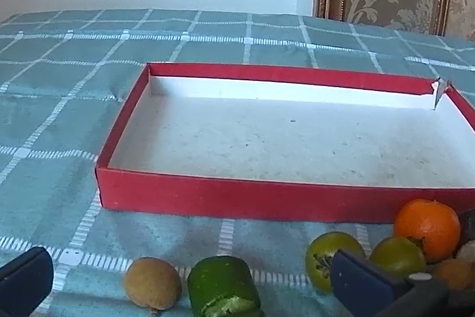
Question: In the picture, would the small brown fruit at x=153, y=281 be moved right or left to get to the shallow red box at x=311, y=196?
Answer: Right.

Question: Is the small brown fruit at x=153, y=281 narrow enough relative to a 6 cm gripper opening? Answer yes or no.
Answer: Yes.

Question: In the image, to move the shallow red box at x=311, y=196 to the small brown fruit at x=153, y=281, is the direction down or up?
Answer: Down.

